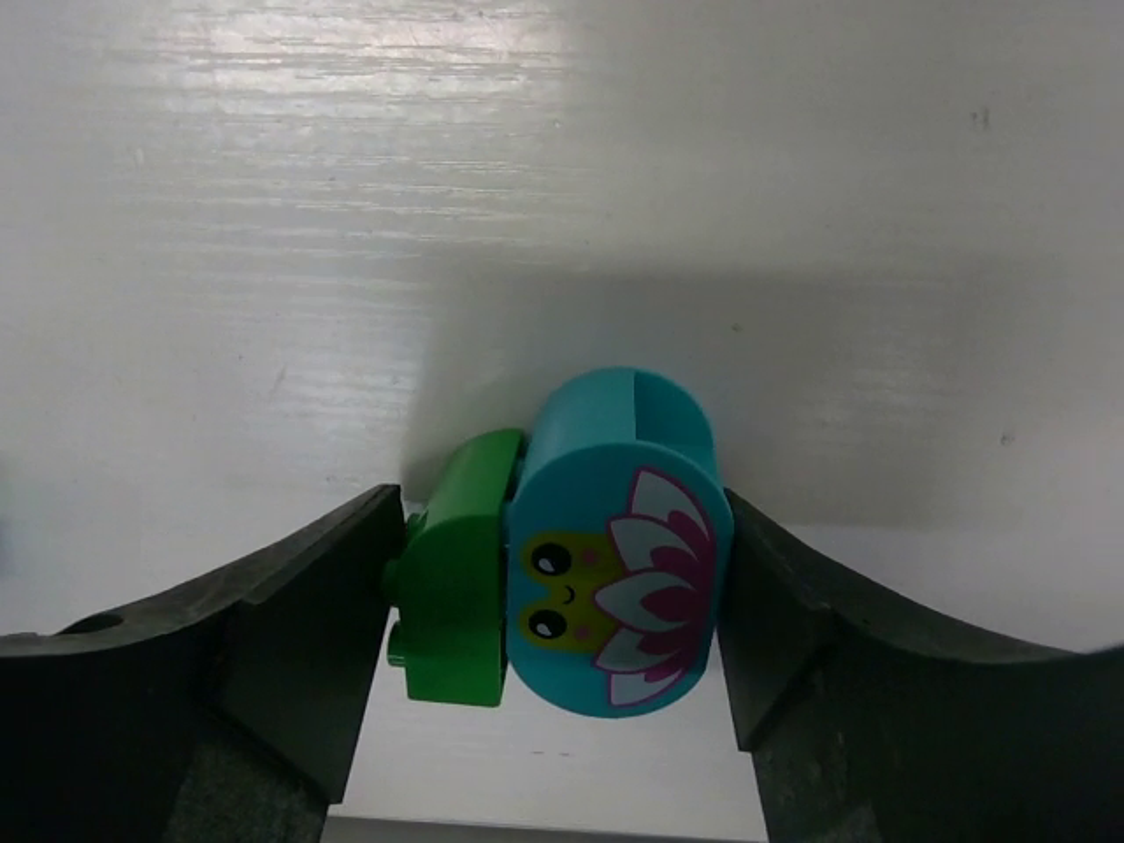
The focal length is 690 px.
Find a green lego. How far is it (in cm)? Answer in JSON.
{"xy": [443, 587], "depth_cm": 11.6}
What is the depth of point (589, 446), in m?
0.10
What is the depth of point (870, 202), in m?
0.12
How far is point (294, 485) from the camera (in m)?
0.15
